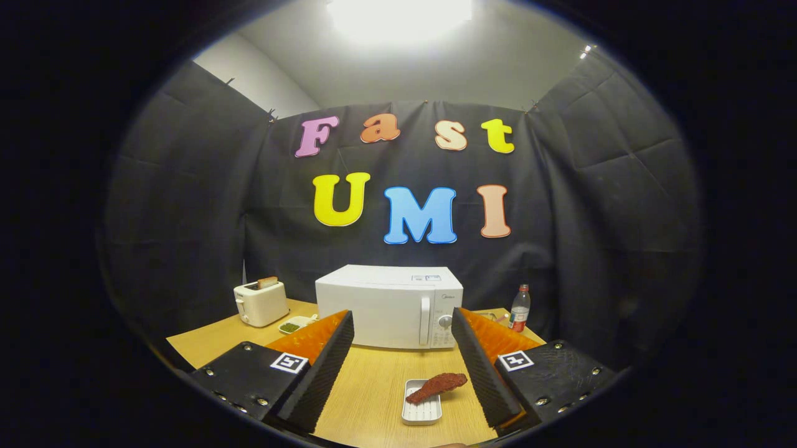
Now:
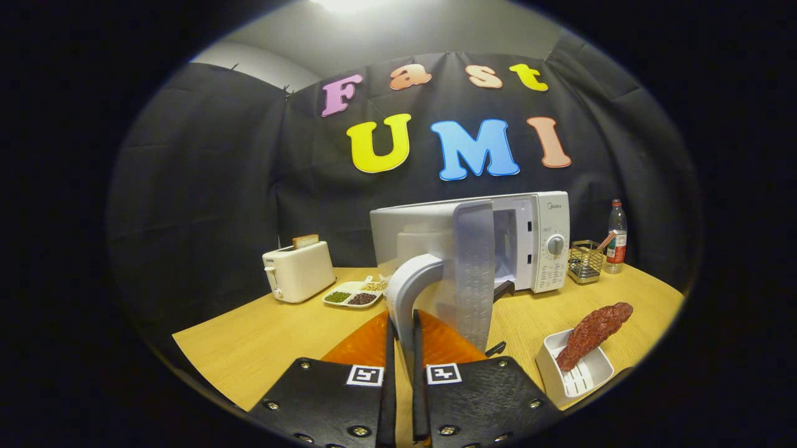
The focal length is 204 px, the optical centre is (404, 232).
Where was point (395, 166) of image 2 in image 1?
[348, 224]
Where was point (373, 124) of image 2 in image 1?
[337, 178]
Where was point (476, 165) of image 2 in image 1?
[417, 232]
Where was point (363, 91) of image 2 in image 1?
[336, 137]
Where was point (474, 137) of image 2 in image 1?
[421, 205]
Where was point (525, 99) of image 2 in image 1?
[485, 162]
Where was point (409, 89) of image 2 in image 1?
[376, 144]
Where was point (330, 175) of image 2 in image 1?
[293, 219]
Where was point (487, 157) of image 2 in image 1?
[429, 226]
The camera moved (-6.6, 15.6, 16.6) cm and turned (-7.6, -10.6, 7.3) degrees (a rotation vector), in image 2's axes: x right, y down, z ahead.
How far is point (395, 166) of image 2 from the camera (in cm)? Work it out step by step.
Match in image 1: (348, 224)
Lens distortion: too large to triangulate
Estimated depth ≈ 81.6 cm
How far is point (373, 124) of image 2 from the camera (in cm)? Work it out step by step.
Match in image 1: (337, 178)
Lens distortion: too large to triangulate
Estimated depth ≈ 82.4 cm
